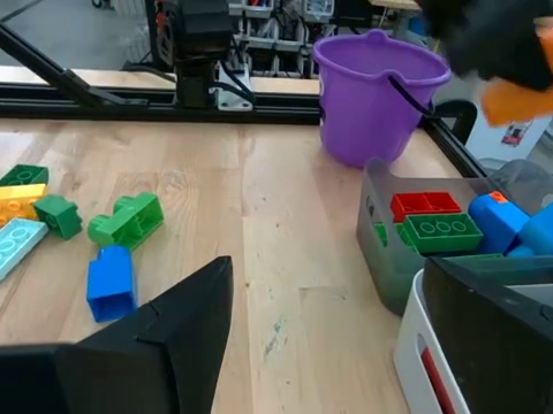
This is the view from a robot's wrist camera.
<question>Pick the farther one: the surface at (507, 60) or the surface at (515, 359).</question>
<answer>the surface at (507, 60)</answer>
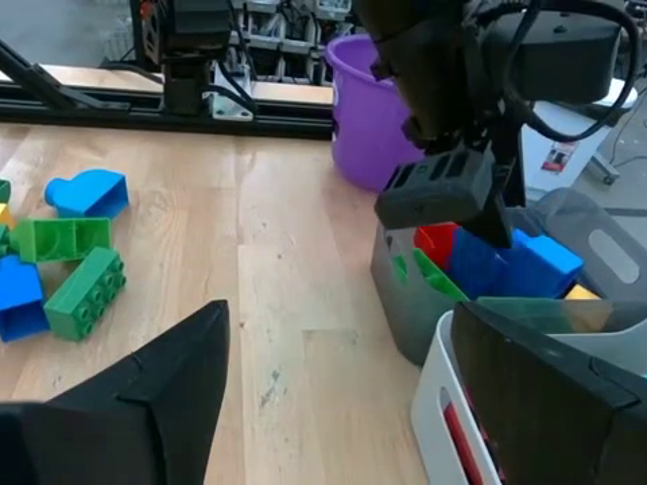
<question>Pick the farther one: the surface at (589, 458) or the surface at (295, 93).</question>
<answer>the surface at (295, 93)</answer>
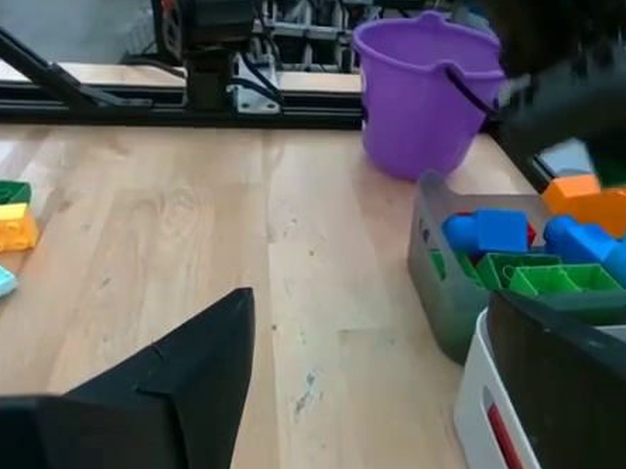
<question>Pick the farther one: the surface at (516, 230) or the surface at (283, 120).</question>
<answer>the surface at (283, 120)</answer>
